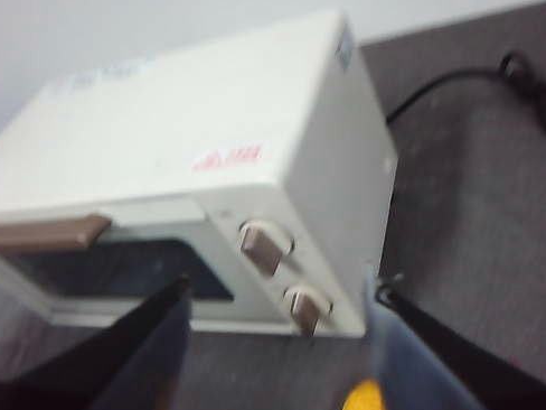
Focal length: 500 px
(1) So how far away from us is the oven at pixel (194,170) in this picture?
Solution: 0.320 m
(2) I'm wondering how far the point at (370,364) is from the oven at pixel (194,170).
Solution: 0.216 m
(3) If you measured from the camera, how much farther would the point at (46,141) be than the point at (290,182)?
Solution: 0.161 m
